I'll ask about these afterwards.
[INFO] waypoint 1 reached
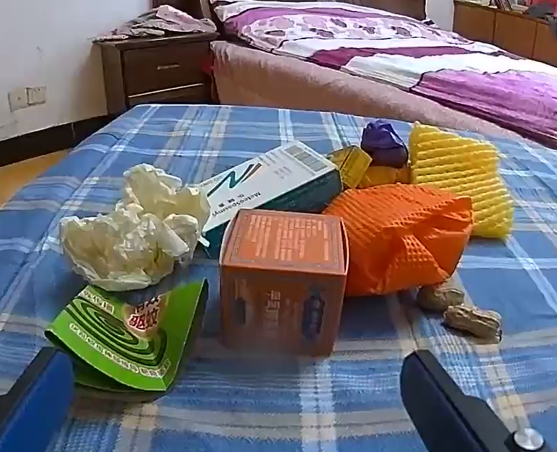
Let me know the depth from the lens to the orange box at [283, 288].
~15.5 cm
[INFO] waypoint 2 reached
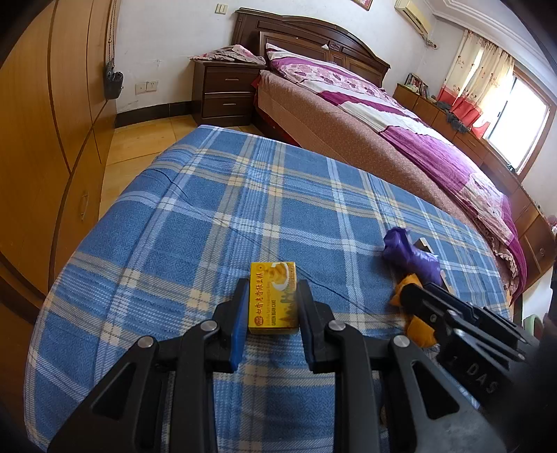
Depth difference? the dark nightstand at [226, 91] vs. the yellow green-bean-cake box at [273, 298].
~110.7 cm
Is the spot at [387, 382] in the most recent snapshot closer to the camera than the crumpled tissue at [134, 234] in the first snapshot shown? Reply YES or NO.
YES
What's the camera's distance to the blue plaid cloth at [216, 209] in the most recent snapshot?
~16.3 cm
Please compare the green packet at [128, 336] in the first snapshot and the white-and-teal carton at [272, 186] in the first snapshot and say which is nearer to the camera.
The green packet
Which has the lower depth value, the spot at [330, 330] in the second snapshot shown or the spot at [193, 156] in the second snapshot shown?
The spot at [330, 330] in the second snapshot shown
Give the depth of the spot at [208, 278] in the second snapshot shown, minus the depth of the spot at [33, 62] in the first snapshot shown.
-143.8 cm
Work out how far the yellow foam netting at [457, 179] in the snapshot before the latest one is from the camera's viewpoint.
~27.5 cm
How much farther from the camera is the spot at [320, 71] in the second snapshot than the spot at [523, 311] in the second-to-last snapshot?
110.7 cm
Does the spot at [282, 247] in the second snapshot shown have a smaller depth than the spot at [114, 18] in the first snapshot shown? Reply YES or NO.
YES
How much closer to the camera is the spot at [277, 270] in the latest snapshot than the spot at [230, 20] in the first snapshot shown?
163.0 cm
